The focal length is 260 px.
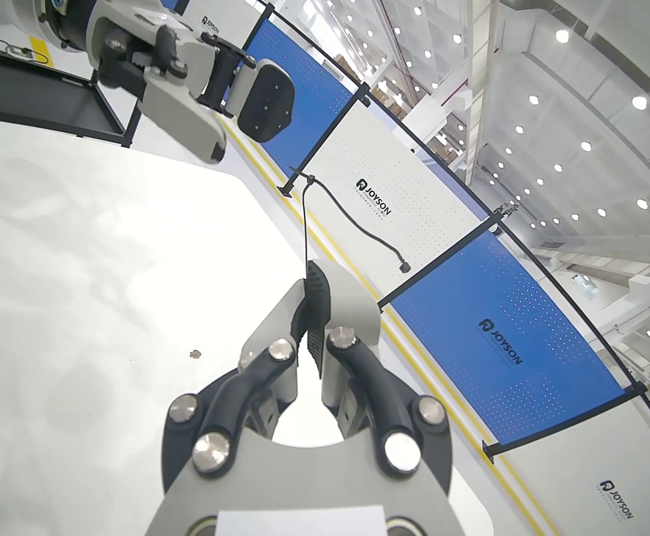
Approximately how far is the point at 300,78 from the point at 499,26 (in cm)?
439.0

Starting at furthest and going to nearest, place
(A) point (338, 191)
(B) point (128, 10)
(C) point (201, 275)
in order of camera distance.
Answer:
(A) point (338, 191) → (C) point (201, 275) → (B) point (128, 10)

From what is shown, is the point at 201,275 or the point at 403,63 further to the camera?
the point at 403,63

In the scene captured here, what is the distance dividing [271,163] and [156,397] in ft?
7.000

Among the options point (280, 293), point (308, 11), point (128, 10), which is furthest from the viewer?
point (308, 11)

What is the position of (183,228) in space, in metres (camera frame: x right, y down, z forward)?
(-0.231, -0.061, 0.415)

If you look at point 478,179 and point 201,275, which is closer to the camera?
point 201,275

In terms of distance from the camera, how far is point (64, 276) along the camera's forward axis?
10.03 inches

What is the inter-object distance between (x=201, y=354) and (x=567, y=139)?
658.9 centimetres

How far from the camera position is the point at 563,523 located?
1.701 m

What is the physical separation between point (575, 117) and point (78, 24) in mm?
6230

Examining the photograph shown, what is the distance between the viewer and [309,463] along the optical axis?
58 millimetres

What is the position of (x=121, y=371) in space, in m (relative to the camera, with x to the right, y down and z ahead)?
(-0.194, 0.100, 0.243)

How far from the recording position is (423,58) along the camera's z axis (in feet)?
16.495

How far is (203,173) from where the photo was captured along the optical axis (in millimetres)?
566

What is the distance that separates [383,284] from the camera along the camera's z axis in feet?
6.518

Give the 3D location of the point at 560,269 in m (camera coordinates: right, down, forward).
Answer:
(5.334, 0.048, 5.834)

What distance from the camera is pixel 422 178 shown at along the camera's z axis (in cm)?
173.7

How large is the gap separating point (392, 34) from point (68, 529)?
23.085 feet

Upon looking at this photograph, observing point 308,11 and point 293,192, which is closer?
point 293,192

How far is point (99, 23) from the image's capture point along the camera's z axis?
0.127 metres

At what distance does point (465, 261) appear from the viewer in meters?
1.734

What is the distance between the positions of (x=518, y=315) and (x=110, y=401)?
2024 mm
